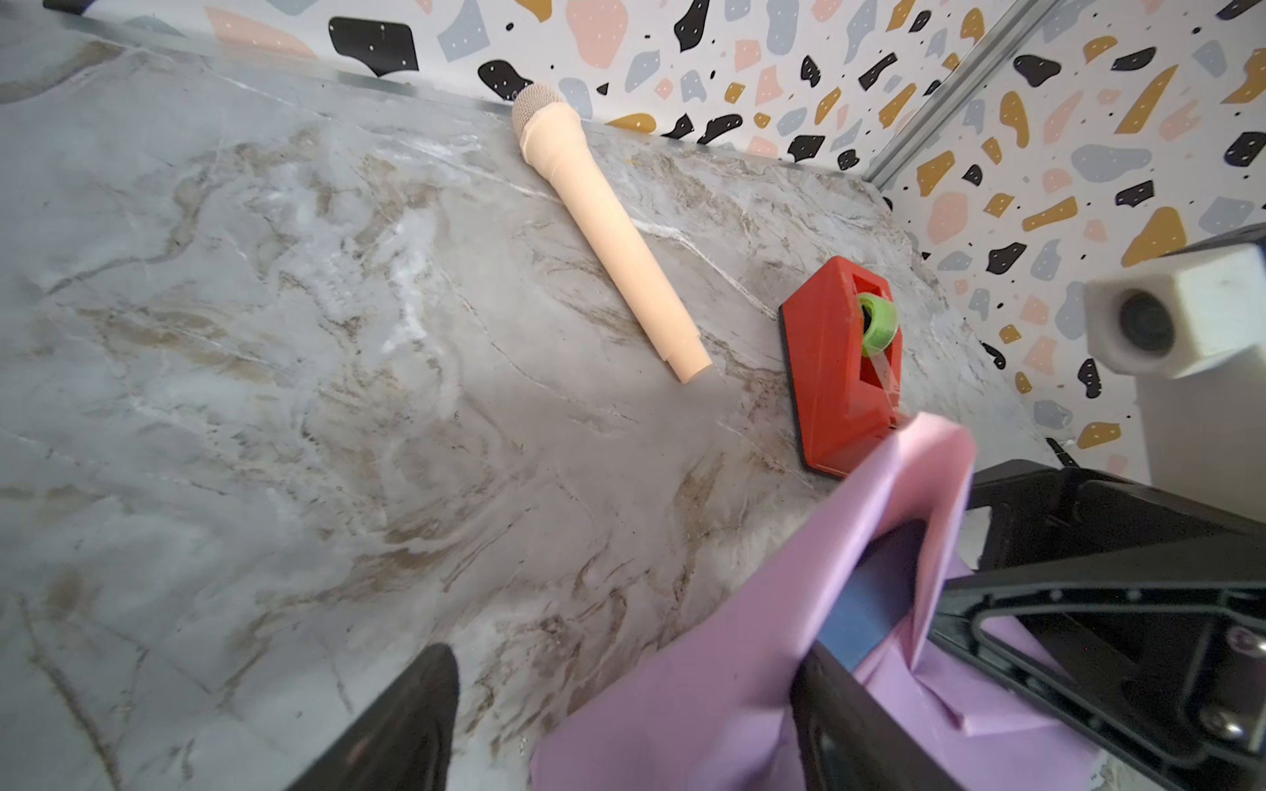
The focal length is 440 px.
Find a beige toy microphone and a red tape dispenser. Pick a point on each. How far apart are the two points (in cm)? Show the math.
Beige toy microphone: pixel (547, 122), depth ≈ 31.2 cm
Red tape dispenser: pixel (837, 320), depth ≈ 33.0 cm
Difference in the image plane ≈ 24.8 cm
Depth difference = 33.0 − 31.2 = 1.8 cm
Straight-line distance = √(difference in the image plane² + depth difference²) = √(24.8² + 1.8²) = 24.9 cm
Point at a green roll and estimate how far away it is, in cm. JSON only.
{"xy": [877, 308], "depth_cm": 31.8}
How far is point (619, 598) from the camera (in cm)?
23.1
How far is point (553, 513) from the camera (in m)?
0.236
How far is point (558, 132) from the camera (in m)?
0.313
